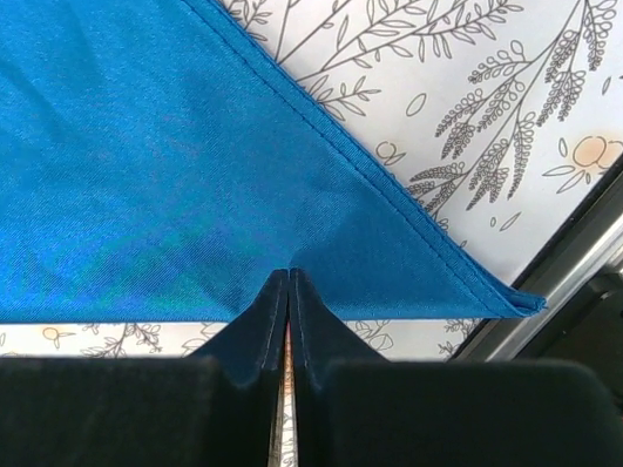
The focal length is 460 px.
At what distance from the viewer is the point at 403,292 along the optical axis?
0.538 feet

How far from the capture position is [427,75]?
5.41 inches

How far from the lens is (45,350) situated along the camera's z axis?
0.181 m

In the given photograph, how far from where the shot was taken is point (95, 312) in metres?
0.165

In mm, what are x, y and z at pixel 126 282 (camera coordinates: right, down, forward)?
(-66, 17, 161)

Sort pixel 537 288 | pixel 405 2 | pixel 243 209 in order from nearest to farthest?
pixel 405 2 → pixel 243 209 → pixel 537 288

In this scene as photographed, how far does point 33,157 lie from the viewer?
140mm

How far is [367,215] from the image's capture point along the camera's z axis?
0.153 meters

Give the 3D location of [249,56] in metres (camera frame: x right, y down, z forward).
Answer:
(-0.017, -0.050, 0.128)

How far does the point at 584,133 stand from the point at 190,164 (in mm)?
127

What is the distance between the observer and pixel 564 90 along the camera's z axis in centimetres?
14.3

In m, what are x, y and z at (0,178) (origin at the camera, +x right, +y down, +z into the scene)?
(-0.099, -0.017, 0.142)

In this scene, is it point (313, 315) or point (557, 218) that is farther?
point (557, 218)

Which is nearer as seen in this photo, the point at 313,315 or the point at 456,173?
the point at 313,315

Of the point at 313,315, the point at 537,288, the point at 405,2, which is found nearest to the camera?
the point at 313,315

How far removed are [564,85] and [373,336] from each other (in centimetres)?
11.1

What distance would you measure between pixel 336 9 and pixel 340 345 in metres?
0.092

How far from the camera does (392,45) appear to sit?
132 mm

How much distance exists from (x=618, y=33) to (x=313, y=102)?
91 millimetres

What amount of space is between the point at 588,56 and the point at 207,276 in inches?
5.49

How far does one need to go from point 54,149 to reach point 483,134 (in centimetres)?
13.5

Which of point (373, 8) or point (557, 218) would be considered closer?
point (373, 8)

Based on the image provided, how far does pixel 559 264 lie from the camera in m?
0.182
